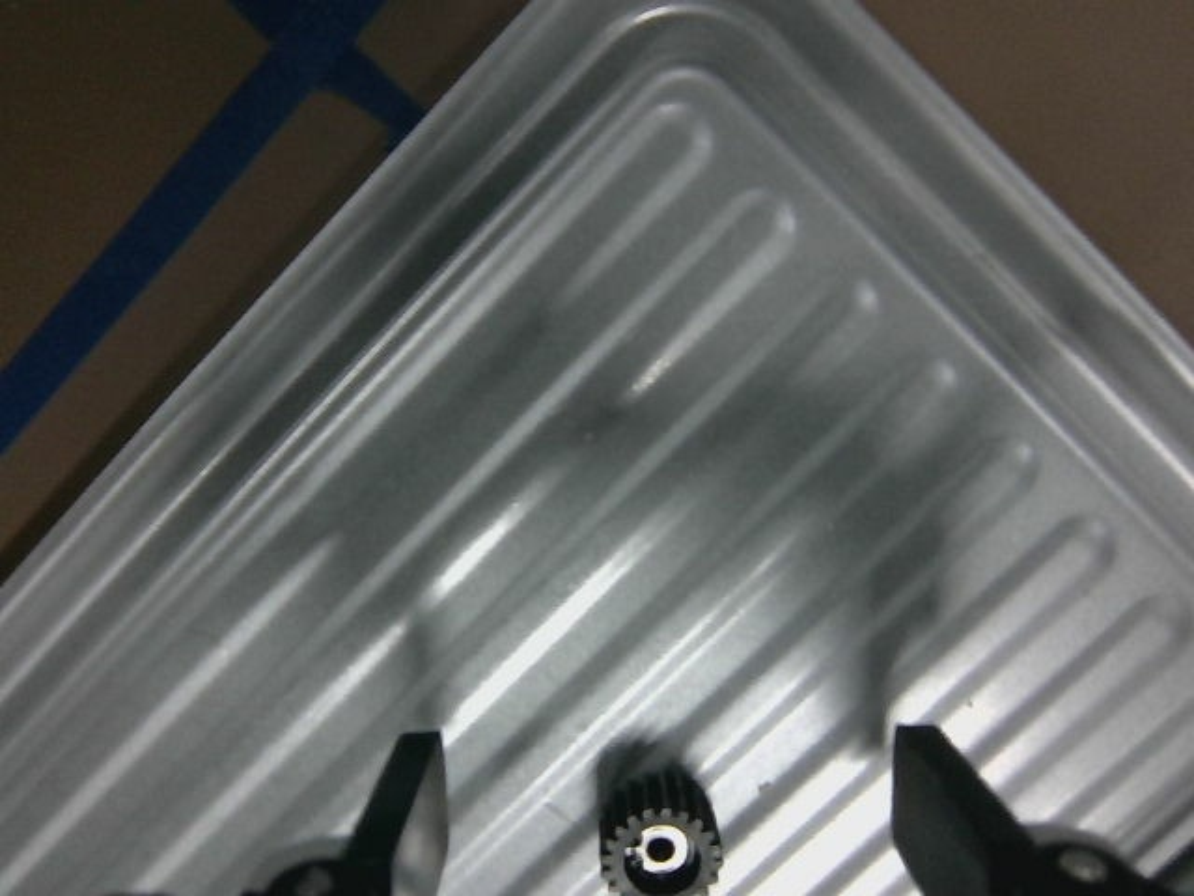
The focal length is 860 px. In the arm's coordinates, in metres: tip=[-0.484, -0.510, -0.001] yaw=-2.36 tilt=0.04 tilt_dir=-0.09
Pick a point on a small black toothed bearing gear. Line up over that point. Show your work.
Small black toothed bearing gear: pixel (661, 840)
Spot straight below the gripper: (666, 766)
Offset right in the picture ≈ -0.001 m
Offset up in the picture ≈ -0.010 m
Picture right, in the arm's axes = (cos(yaw), sin(yaw)) = (cos(-2.36), sin(-2.36)) = (-0.710, -0.704)
Picture up, in the arm's axes = (-sin(yaw), cos(yaw)) = (0.704, -0.710)
Move = offset right × picture right + offset up × picture up = -0.001 × (-0.710, -0.704) + (-0.010) × (0.704, -0.710) = (-0.006, 0.008) m
Goal = tip + move = (-0.484, -0.510) + (-0.006, 0.008) = (-0.490, -0.502) m
Distance to move = √((-0.006)² + 0.008²) = 0.010 m
Lined up to begin with (within 0.02 m)? 0.010 < 0.02, so yes
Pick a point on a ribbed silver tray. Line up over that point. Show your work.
Ribbed silver tray: pixel (698, 419)
Spot straight below the gripper: (666, 766)
Offset right in the picture ≈ 0.006 m
Offset up in the picture ≈ 0.064 m
Picture right, in the arm's axes = (cos(yaw), sin(yaw)) = (cos(-2.36), sin(-2.36)) = (-0.710, -0.704)
Picture up, in the arm's axes = (-sin(yaw), cos(yaw)) = (0.704, -0.710)
Move = offset right × picture right + offset up × picture up = 0.006 × (-0.710, -0.704) + 0.064 × (0.704, -0.710) = (0.041, -0.050) m
Goal = tip + move = (-0.484, -0.510) + (0.041, -0.050) = (-0.443, -0.560) m
Distance to move = √(0.041² + (-0.050)²) = 0.065 m
Lined up to begin with (within 0.02 m)? 0.065 ≥ 0.02, so no
